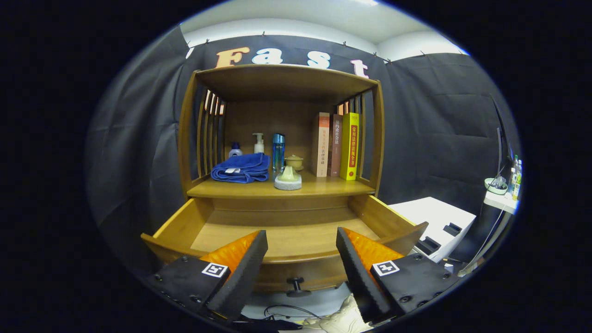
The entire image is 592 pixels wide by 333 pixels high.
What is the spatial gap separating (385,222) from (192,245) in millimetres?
521

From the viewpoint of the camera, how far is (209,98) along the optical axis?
42.4 cm

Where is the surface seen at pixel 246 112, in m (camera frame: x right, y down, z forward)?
(-0.263, -0.336, 0.651)

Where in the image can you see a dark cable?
[297, 308]

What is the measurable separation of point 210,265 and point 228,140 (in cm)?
71.2

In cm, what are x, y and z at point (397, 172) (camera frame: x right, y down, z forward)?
(80.7, 0.0, 106.4)

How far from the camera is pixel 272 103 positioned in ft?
2.177

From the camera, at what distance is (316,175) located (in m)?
0.598

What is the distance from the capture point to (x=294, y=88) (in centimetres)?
49.8

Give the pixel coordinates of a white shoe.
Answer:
(344, 319)

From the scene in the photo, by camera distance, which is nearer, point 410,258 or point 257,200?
point 410,258

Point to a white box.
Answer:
(437,217)

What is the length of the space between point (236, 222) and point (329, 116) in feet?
1.866

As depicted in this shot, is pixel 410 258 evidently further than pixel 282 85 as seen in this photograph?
No

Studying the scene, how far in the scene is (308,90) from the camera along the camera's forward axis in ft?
1.700

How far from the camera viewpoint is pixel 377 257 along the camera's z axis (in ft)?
0.272

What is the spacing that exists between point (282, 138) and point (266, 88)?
0.267 m

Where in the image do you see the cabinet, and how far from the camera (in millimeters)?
[187,138], 326 millimeters

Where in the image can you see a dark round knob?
(296,286)

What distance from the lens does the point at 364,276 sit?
63mm

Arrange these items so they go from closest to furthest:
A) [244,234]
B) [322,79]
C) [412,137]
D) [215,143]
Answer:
[244,234] < [322,79] < [215,143] < [412,137]

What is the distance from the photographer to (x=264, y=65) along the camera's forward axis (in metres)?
0.310
